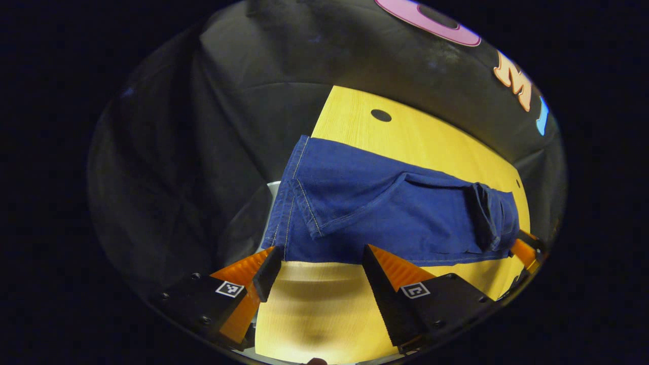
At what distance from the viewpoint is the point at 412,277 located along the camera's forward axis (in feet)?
0.250

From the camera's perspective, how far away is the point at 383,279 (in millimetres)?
84

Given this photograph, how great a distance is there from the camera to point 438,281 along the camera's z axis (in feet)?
0.189

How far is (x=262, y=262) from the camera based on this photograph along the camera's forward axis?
4.08 inches

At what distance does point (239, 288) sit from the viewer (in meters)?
0.060

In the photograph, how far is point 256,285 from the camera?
7.7cm

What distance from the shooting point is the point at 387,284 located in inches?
3.00

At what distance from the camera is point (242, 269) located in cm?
8.7

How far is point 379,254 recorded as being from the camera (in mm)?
114
